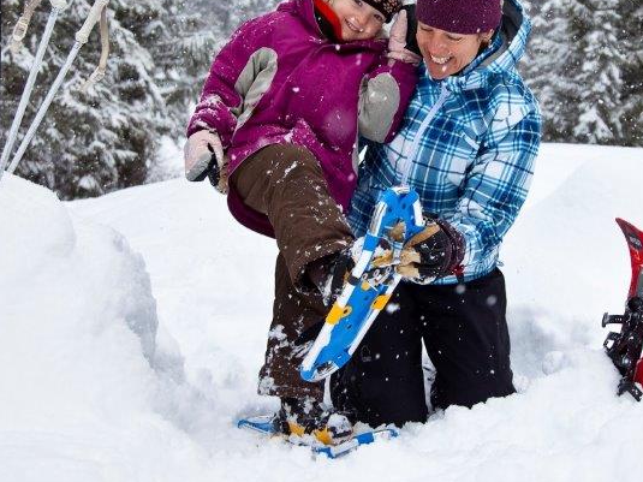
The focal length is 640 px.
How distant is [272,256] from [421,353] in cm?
264

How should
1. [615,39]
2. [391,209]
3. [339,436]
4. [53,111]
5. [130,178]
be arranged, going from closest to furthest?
[391,209]
[339,436]
[53,111]
[130,178]
[615,39]

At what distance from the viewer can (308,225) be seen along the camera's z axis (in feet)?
6.85

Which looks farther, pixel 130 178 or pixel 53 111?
pixel 130 178

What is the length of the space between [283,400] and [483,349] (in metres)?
0.92

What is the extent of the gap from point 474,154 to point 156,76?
11.9m

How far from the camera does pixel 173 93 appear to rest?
53.4 ft

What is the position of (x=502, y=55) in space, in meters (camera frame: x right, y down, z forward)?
(0.74, -0.76, 2.61)

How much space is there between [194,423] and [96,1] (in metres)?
1.88

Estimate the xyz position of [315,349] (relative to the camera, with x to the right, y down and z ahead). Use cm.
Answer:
(-2, 36, 217)

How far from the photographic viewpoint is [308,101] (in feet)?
8.59

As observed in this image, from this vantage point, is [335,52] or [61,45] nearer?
[335,52]

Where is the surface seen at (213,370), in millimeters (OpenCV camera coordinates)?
(-576, 687, 3387)

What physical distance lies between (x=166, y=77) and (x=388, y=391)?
14268 mm

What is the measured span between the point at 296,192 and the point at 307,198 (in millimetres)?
59

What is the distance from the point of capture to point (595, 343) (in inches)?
141

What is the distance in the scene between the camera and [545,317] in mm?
3691

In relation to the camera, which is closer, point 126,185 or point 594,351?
point 594,351

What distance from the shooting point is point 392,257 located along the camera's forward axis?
2.02m

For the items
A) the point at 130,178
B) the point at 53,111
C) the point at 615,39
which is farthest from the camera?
the point at 615,39

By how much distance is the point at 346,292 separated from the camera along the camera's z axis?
1.96 meters

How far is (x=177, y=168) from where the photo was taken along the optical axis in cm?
1675

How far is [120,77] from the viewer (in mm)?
12458
